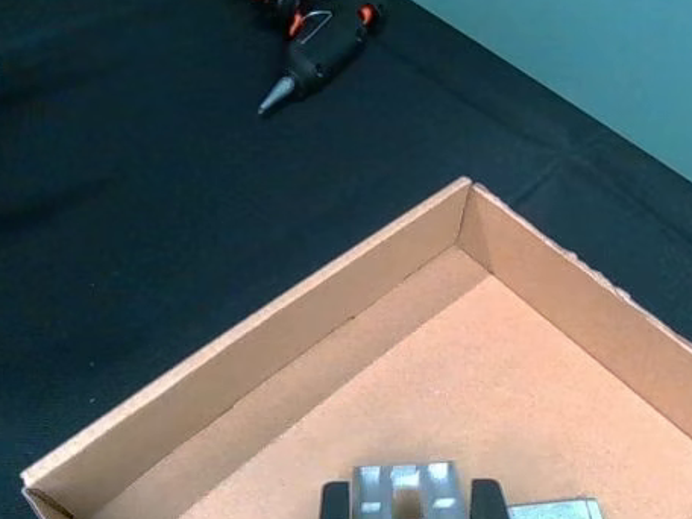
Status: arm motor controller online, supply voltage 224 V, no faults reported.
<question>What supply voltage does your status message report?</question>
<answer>The reported supply voltage is 224 V.</answer>
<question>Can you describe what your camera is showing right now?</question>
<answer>I see an open, shallow cardboard box with a metal piece and part of another light-coloured object at the bottom edge of the view, near dark gripper fingers. Beyond the box, a black tool with a pointed metal tip and orange parts lies on a dark surface. A plain blue-green area fills the top right corner.</answer>
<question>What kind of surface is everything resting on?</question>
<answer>A dark, cloth-like surface</answer>
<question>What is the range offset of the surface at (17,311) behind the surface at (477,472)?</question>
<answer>About 1.5 inches</answer>
